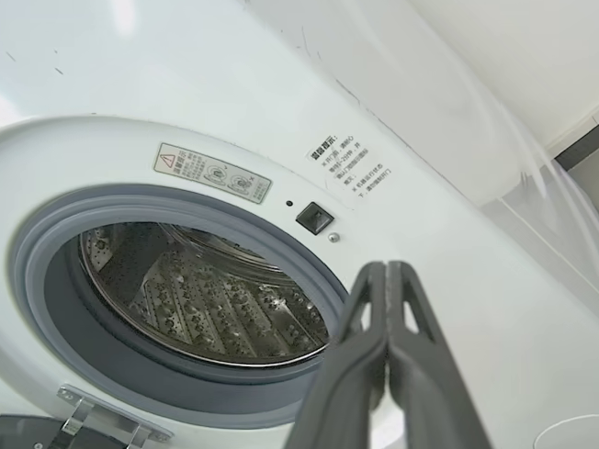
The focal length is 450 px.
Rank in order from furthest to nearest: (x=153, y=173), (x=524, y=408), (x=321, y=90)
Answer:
(x=524, y=408) → (x=153, y=173) → (x=321, y=90)

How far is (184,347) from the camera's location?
648 millimetres

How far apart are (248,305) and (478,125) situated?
0.55 metres

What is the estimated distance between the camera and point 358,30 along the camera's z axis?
0.38m

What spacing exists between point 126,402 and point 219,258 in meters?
0.39

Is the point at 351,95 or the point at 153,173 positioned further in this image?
the point at 153,173

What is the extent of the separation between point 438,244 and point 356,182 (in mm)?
78

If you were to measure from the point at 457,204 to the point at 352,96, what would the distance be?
4.00 inches

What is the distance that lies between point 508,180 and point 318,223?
0.677 feet

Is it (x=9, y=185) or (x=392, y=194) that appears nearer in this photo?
(x=392, y=194)

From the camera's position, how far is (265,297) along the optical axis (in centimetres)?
88.6

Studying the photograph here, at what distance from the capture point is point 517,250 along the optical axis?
0.31 meters

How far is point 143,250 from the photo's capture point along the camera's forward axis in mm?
781

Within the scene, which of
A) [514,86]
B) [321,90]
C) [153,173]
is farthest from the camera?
[514,86]

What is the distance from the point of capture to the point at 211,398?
22.93 inches

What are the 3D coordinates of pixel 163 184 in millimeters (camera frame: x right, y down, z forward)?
(-101, -30, 365)

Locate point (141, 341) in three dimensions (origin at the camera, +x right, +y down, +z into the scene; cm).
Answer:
(-20.0, 15.1, 61.2)

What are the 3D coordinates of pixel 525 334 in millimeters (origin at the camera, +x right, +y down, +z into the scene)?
(193, 95, 357)

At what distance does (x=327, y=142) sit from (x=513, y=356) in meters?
0.26

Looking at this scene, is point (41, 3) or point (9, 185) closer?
point (41, 3)

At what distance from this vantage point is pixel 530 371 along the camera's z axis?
383 millimetres

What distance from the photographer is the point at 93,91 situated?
1.015 feet

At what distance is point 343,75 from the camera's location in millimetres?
284
